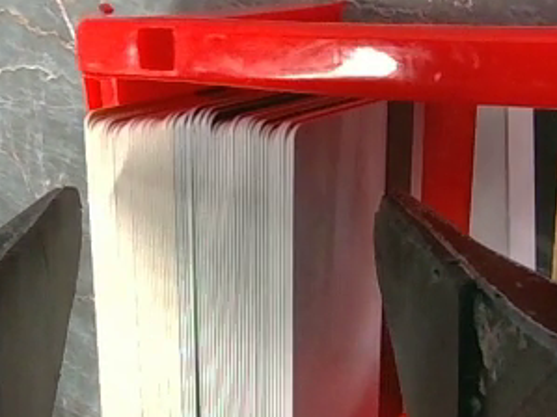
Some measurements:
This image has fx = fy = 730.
- In three-dimensional space, how far apart are the spot at pixel x=487, y=241 and the spot at pixel x=343, y=278? Answer in cm. Roughly is fine.
- 4 cm
- The spot at pixel x=455, y=185 is how far from the spot at pixel x=541, y=164? Answer in cm. Roughly is fine.
- 2 cm
- Need depth of the spot at pixel x=541, y=164 from the camera. Answer in cm. Roughly is fine.
- 17 cm
- Depth of the spot at pixel x=276, y=73 from the viewer? Answer in cm. Roughly is fine.
- 11 cm
- Q: distance between the spot at pixel x=276, y=73 and the spot at pixel x=15, y=43? Answer in cm. Roughly is fine.
- 15 cm
